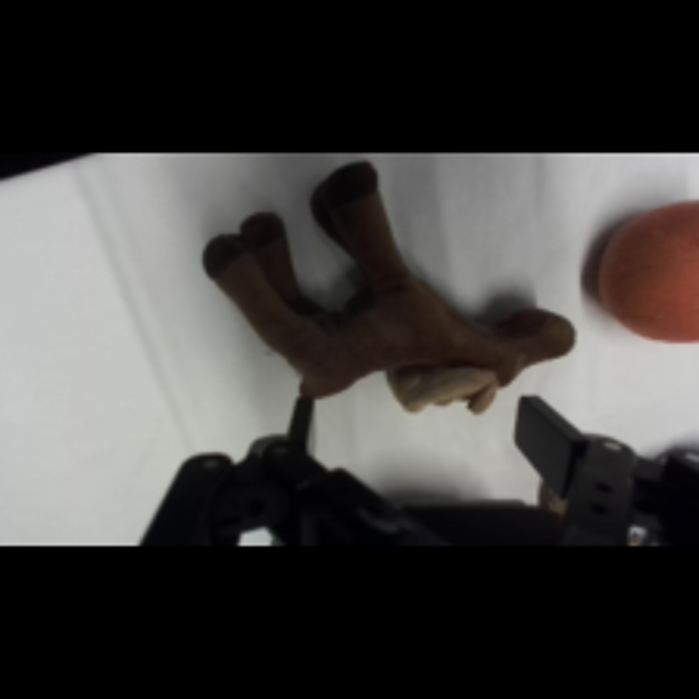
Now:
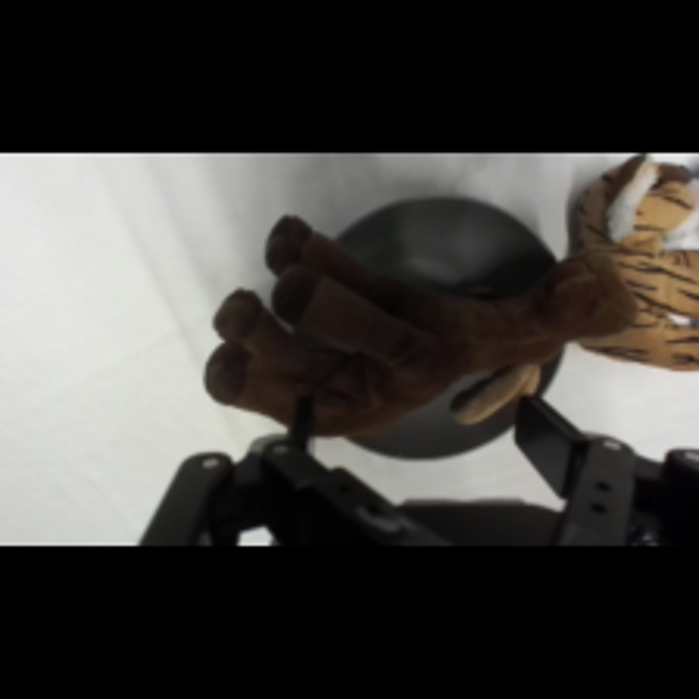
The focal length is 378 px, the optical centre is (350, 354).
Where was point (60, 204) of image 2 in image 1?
[115, 468]
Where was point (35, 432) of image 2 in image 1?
out of view
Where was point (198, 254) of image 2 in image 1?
hidden
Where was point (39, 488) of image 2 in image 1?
out of view
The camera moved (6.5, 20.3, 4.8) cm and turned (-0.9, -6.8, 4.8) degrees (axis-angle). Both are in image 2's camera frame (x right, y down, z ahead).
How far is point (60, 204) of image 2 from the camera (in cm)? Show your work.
Same point in image 1: (115, 468)
Lens distortion: small
With the camera's turn undone = (115, 468) rotated by (0.9, 6.8, -4.8) degrees = (183, 471)
Shift in y = 471 - 204 = 267 px
Pixels from centre = 471 - 354 = 117 px
Depth = (focal length · move down - pixels from centre · move ahead) / shift = (378 · 20.3 - 117 · 4.8) / 267 = (7673.4 - 561.6) / 267 = 7111.8 / 267 = 26.6 cm
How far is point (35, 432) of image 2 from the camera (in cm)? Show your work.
Same point in image 1: out of view, so can't triangulate
Depth by eye ≈ 32.1 cm
